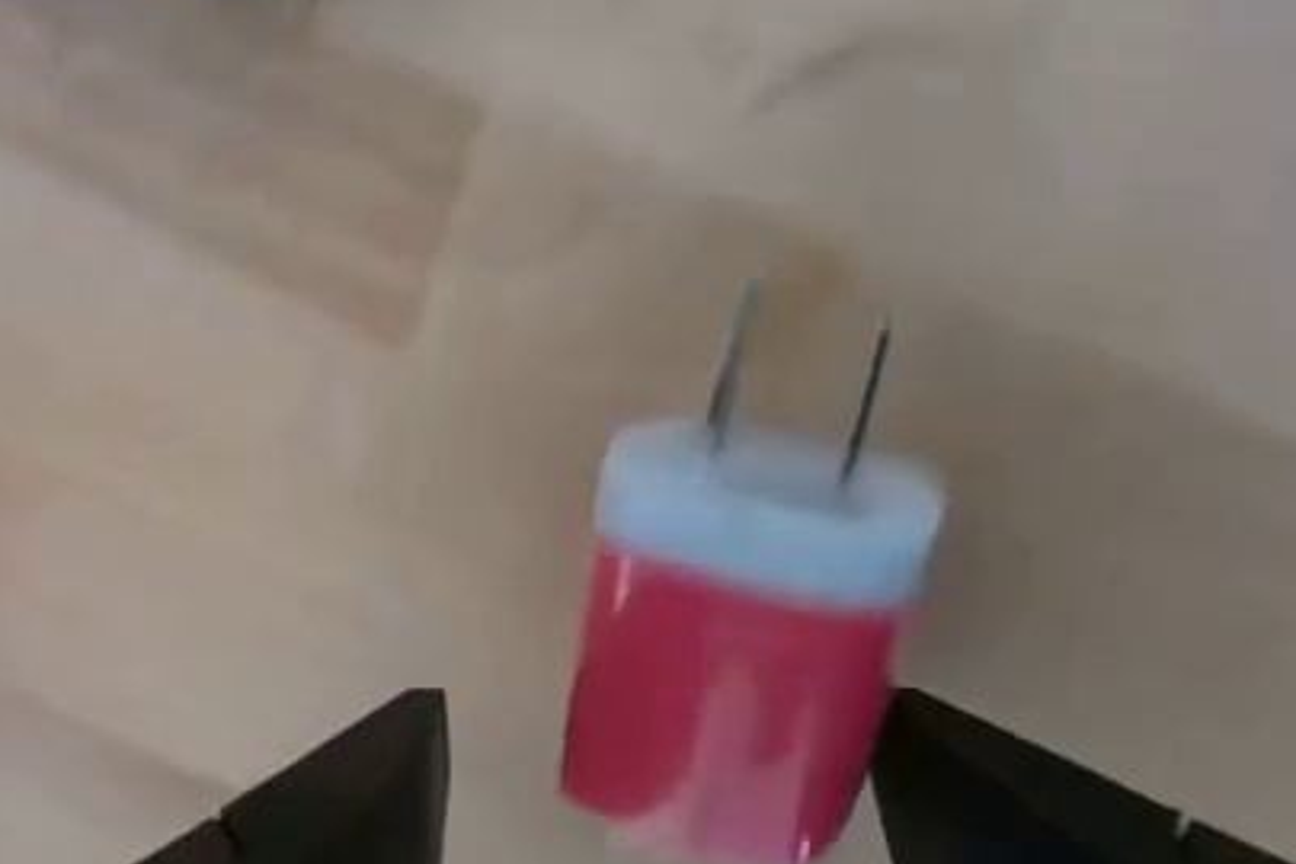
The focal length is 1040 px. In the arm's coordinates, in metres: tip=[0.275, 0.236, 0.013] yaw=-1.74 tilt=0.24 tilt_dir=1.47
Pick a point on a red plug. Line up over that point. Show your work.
Red plug: at (750, 680)
Going straight down, the gripper lands at: (658, 729)
Gap right in the picture ≈ 0.010 m
Gap up in the picture ≈ 0.013 m
Picture right, in the arm's axes = (cos(yaw), sin(yaw)) = (cos(-1.74), sin(-1.74)) = (-0.168, -0.986)
Picture up, in the arm's axes = (-sin(yaw), cos(yaw)) = (0.986, -0.168)
Move = gap right * picture right + gap up * picture up = 0.010 * (-0.168, -0.986) + 0.013 * (0.986, -0.168) = (0.011, -0.012) m
New position = tip + move = (0.275, 0.236) + (0.011, -0.012) = (0.286, 0.224) m
Distance to move = sqrt(0.011^2 + (-0.012)^2) = 0.016 m
Lined up before the move (within 0.02 m)? 0.016 < 0.02, so yes
